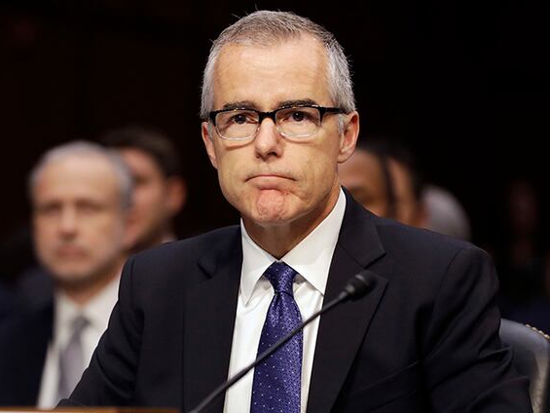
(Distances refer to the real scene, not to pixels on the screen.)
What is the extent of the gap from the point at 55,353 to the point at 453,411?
325 centimetres

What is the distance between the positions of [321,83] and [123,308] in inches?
26.9

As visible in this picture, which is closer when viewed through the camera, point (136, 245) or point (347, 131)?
point (347, 131)

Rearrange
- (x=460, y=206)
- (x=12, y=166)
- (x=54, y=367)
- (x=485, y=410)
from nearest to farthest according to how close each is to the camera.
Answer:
1. (x=485, y=410)
2. (x=54, y=367)
3. (x=12, y=166)
4. (x=460, y=206)

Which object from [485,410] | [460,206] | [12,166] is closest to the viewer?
[485,410]

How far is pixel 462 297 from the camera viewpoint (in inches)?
163

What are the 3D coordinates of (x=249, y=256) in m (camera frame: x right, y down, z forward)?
(-0.05, 0.11, 4.50)

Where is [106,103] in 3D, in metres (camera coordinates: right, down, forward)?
(-0.99, -0.60, 12.42)

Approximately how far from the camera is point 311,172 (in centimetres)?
426

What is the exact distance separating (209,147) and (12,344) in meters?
2.63

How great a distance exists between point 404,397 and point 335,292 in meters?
0.30

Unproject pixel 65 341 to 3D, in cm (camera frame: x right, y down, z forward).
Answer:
(-70, 45, 710)

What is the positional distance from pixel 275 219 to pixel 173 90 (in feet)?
28.3

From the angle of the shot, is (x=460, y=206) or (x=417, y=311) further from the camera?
(x=460, y=206)

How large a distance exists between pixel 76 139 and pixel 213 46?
25.4 feet

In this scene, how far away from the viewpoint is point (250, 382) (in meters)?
4.30

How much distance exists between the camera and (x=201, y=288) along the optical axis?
14.8 ft

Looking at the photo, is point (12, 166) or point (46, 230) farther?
point (12, 166)

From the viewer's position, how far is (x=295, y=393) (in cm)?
417

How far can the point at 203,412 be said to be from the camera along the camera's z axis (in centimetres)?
426

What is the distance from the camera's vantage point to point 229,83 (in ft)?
14.1

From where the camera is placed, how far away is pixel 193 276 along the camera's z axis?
15.0 ft

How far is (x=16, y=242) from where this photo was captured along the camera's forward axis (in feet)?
34.5
